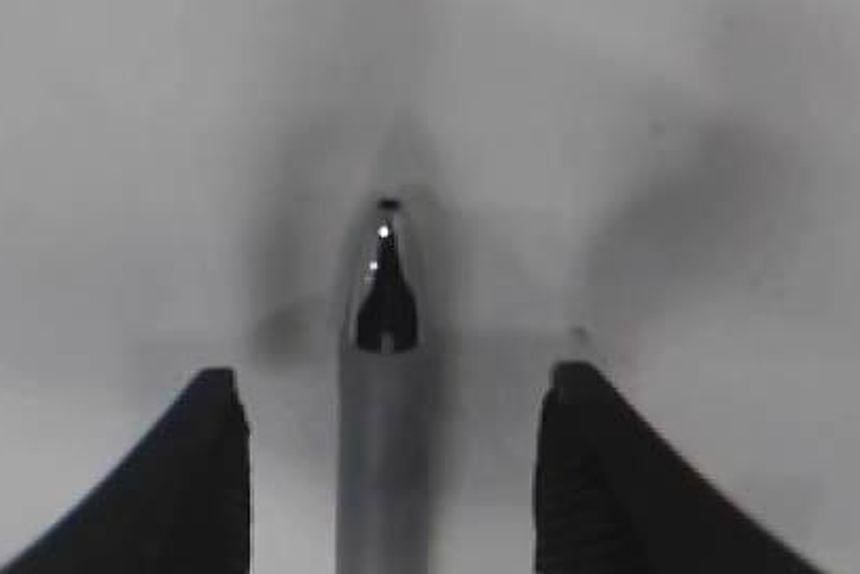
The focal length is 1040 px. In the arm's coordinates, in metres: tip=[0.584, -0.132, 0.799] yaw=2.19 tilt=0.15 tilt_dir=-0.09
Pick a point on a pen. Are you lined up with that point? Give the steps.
Pen: pixel (384, 433)
Where the gripper would land: (388, 397)
Offset right in the picture ~ 0.000 m
Offset up in the picture ~ -0.004 m
Picture right, in the arm's axes = (cos(yaw), sin(yaw)) = (cos(2.19), sin(2.19)) = (-0.580, 0.814)
Picture up, in the arm's axes = (-sin(yaw), cos(yaw)) = (-0.814, -0.580)
Move = offset right * picture right + offset up * picture up = 0.000 * (-0.580, 0.814) + (-0.004) * (-0.814, -0.580) = (0.003, 0.002) m
Target = tip + move = (0.584, -0.132) + (0.003, 0.002) = (0.587, -0.130) m
Distance to move = sqrt(0.003**2 + 0.002**2) = 0.004 m
Lined up (within 0.02 m)? 0.004 < 0.02, so yes
